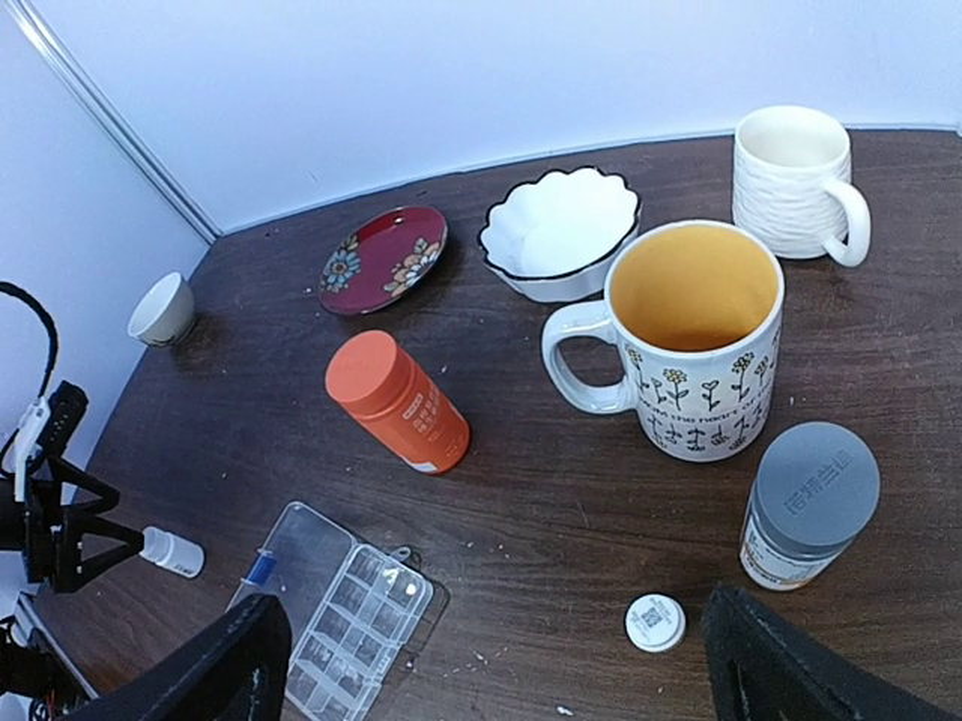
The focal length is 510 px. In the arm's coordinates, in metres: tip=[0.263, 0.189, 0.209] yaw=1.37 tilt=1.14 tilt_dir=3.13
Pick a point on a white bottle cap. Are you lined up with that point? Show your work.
White bottle cap: pixel (656, 616)
Going straight down, the gripper lands at: (631, 670)
Offset right in the picture: about 0.020 m
Offset up in the picture: about 0.021 m
Picture right, in the arm's axes = (cos(yaw), sin(yaw)) = (cos(1.37), sin(1.37)) = (0.199, 0.980)
Picture up, in the arm's axes = (-sin(yaw), cos(yaw)) = (-0.980, 0.199)
Move = offset right * picture right + offset up * picture up = 0.020 * (0.199, 0.980) + 0.021 * (-0.980, 0.199) = (-0.017, 0.024) m
Goal = tip + move = (0.263, 0.189) + (-0.017, 0.024) = (0.246, 0.213) m
Distance to move = sqrt((-0.017)^2 + 0.024^2) = 0.029 m
Lined up (within 0.02 m)? 0.029 >= 0.02, so no
